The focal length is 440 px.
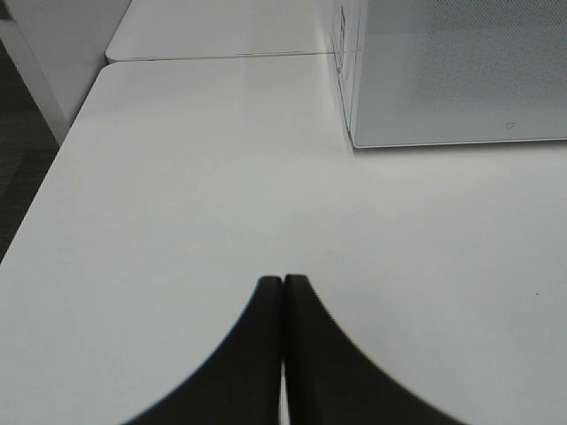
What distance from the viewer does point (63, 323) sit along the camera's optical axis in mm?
400

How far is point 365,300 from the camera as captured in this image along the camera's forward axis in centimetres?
40.1

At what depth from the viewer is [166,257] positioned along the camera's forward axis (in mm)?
444

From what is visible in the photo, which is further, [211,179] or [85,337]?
[211,179]

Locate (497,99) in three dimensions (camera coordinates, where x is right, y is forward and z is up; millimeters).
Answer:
(227, 465, 99)

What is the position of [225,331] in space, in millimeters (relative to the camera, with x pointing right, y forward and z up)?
(-50, 387, -122)

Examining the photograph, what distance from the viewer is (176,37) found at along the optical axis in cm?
74.5

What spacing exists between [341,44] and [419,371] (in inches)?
15.47

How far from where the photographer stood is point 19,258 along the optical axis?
1.485 ft

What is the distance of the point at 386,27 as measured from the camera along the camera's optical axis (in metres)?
0.403

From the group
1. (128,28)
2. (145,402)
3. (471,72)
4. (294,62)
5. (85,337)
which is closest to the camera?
(145,402)

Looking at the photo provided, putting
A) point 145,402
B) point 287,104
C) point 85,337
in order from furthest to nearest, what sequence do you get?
point 287,104 → point 85,337 → point 145,402

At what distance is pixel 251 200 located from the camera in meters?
0.490

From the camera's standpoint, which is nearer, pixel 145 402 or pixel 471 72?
pixel 145 402

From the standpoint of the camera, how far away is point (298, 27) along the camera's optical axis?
2.452ft

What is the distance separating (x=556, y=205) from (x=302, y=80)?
36.3 centimetres

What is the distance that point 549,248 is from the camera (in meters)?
0.429

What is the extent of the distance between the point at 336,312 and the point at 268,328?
0.321 metres

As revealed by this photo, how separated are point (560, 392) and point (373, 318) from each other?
15.0cm

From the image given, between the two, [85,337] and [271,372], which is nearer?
[271,372]

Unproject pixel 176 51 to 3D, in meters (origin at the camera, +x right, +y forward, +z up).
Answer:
(-0.171, 0.716, 0.231)

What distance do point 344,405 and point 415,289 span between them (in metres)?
0.368

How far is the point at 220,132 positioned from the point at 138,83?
180mm
